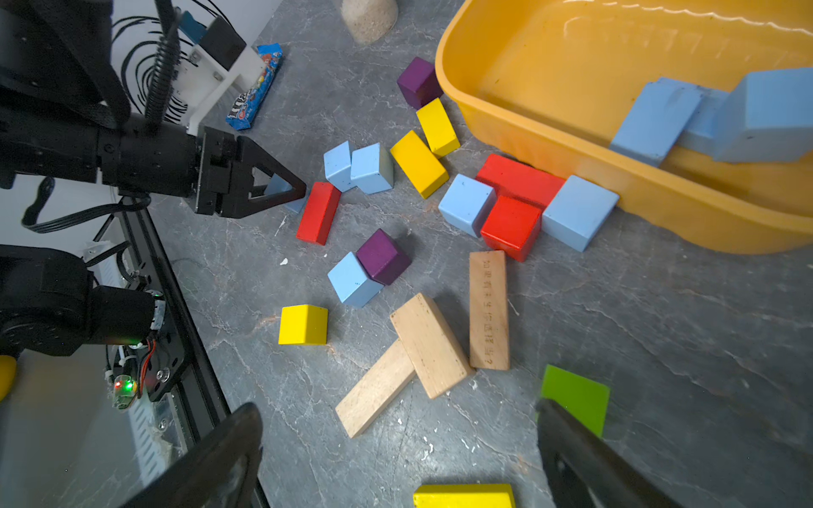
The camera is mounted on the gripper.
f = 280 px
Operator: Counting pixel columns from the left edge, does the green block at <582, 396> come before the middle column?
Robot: No.
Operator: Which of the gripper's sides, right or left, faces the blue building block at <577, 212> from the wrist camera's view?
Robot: Right.
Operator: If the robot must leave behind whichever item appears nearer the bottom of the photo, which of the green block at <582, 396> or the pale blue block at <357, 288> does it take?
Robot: The pale blue block.
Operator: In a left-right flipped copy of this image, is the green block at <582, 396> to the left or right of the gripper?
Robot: Left.
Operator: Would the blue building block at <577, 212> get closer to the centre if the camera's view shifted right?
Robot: Yes.
